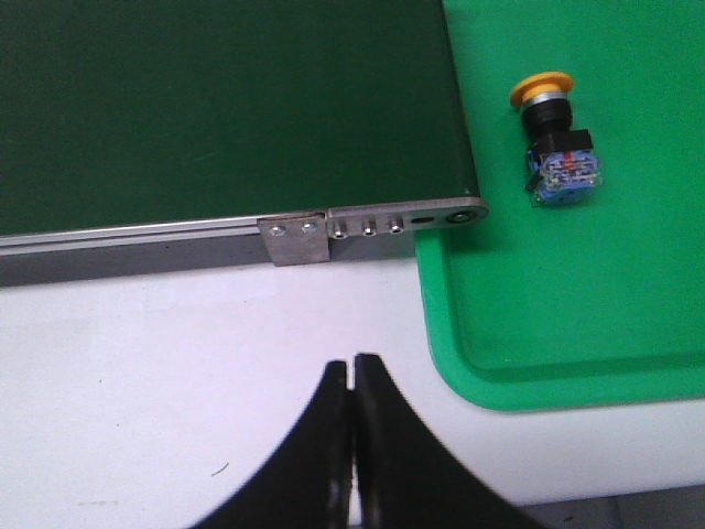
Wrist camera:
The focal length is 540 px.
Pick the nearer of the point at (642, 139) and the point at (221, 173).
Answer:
point at (221, 173)
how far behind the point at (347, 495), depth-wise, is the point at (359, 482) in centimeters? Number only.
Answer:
3.4
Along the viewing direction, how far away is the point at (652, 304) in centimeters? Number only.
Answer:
30.8
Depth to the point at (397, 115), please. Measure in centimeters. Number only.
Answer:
27.6
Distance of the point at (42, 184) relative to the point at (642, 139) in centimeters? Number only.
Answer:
33.9
